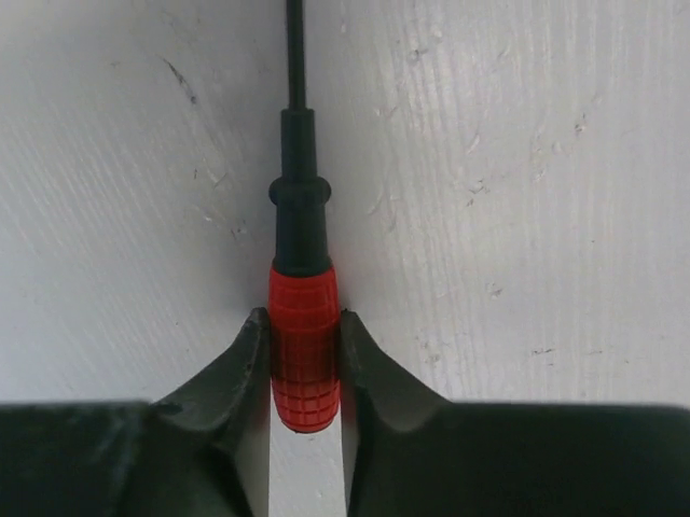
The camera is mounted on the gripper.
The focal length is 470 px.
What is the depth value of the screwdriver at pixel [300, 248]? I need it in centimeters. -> I'd say 12.5 centimeters.
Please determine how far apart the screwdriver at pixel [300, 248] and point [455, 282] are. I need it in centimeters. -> Close to 5.4 centimeters.
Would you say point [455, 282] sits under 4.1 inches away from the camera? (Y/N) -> N
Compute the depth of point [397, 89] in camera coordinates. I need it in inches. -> Looks like 4.8 inches.
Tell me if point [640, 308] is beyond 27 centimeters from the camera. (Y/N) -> N
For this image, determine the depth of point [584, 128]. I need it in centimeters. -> Estimated at 13.0 centimeters.
